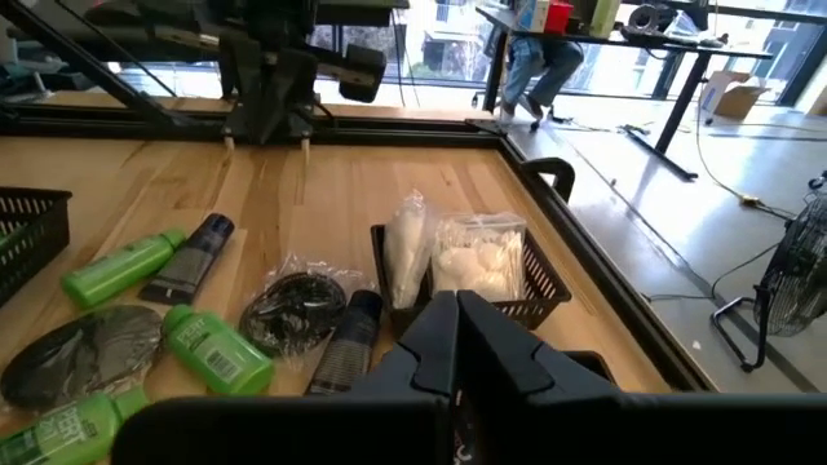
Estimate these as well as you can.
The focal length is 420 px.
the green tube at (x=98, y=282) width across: 3.4 cm
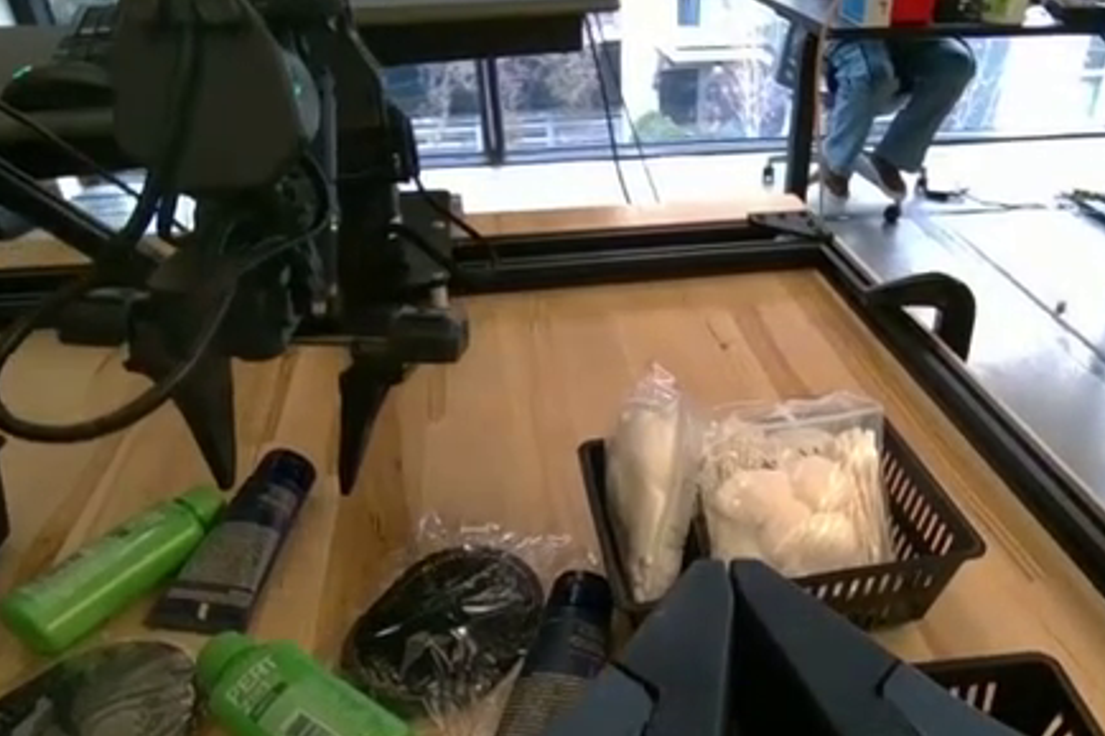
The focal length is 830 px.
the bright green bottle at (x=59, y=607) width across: 3.2 cm
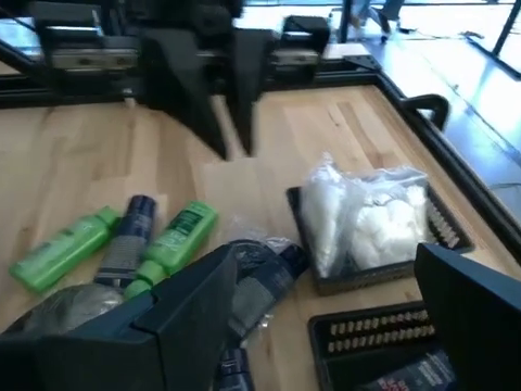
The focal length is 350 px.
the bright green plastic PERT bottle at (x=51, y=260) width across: 3.6 cm
